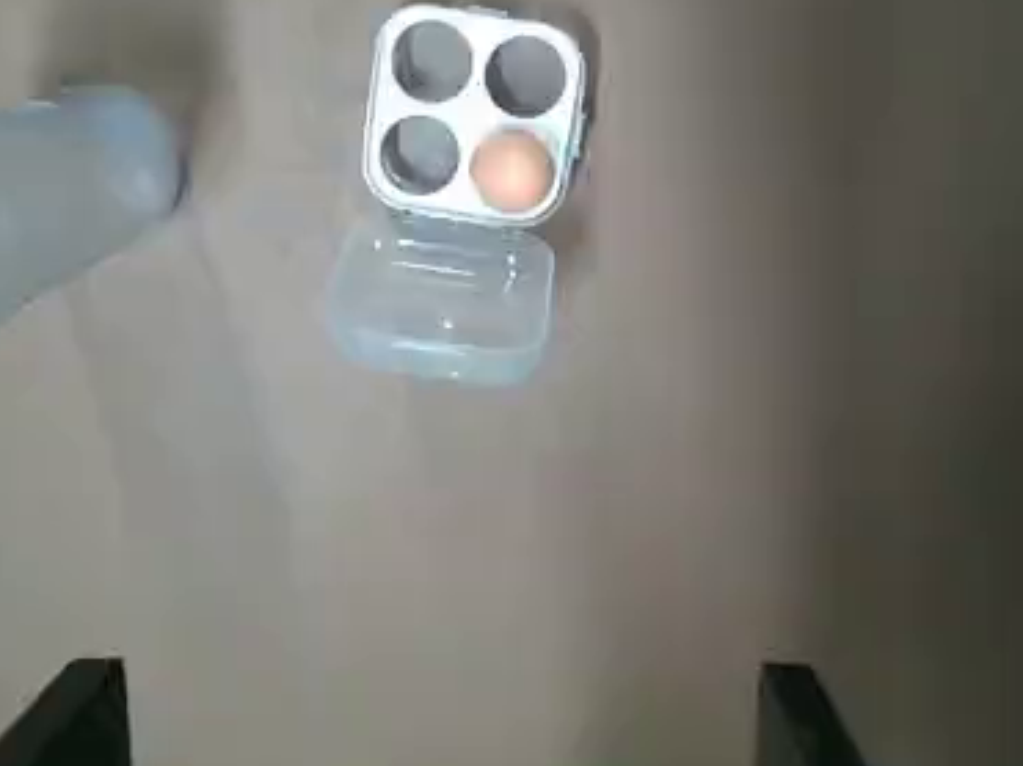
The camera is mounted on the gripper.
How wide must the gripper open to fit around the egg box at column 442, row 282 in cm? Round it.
10
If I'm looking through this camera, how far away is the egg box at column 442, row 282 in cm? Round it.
53
